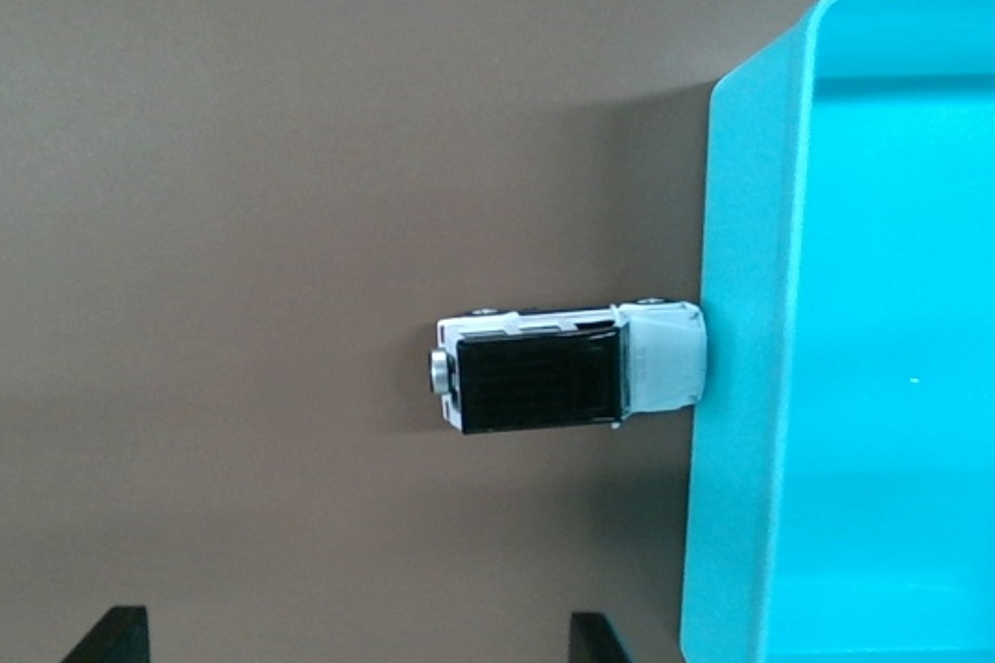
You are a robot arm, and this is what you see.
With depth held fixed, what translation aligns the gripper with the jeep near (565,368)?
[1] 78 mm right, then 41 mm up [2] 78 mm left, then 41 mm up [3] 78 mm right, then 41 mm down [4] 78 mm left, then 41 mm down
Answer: 1
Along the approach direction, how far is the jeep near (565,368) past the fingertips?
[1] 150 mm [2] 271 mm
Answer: 1
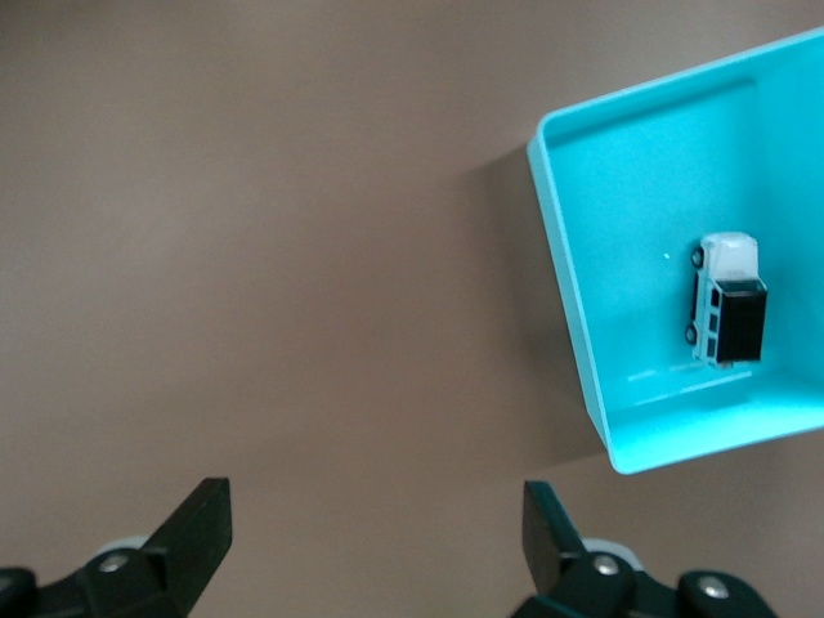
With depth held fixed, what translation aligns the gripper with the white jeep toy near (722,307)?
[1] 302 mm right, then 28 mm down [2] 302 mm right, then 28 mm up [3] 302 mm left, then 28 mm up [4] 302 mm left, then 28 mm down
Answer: 2
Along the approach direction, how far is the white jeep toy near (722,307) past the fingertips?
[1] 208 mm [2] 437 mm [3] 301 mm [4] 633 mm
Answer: 3
